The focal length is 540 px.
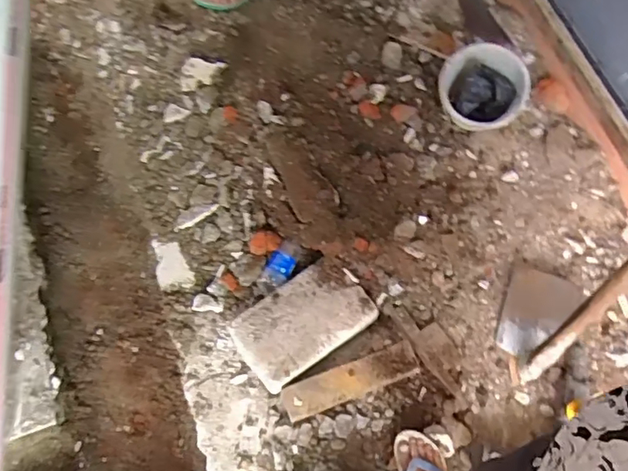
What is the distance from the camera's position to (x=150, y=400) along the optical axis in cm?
148.5

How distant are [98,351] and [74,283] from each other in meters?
0.218

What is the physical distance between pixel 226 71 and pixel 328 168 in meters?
0.433

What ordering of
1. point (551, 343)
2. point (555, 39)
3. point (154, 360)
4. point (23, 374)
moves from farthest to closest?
point (555, 39) > point (154, 360) > point (23, 374) > point (551, 343)

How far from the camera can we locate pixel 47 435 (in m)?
1.356

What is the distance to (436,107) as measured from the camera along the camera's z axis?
169.8 cm

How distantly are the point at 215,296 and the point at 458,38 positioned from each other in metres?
1.191

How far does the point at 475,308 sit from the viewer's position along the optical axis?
1.446 metres

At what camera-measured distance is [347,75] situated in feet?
5.181

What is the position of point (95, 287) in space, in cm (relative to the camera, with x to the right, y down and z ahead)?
(-64.0, 15.3, 160.5)

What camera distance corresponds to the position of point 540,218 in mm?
1573

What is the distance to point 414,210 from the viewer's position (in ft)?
4.919

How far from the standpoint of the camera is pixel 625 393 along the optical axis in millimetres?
342

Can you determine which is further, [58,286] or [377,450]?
[58,286]

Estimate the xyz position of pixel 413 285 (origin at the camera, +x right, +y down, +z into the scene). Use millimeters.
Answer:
(265, 132, 1428)

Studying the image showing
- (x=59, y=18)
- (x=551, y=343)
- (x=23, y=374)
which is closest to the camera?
(x=551, y=343)

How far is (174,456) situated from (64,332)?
45.6cm

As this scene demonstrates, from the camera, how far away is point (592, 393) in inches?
51.01

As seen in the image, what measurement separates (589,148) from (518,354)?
2.259ft

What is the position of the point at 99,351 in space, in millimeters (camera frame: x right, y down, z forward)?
(-598, 324, 1528)

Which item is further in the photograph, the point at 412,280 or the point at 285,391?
the point at 412,280

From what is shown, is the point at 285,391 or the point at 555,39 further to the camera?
the point at 555,39

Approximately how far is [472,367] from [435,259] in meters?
0.298
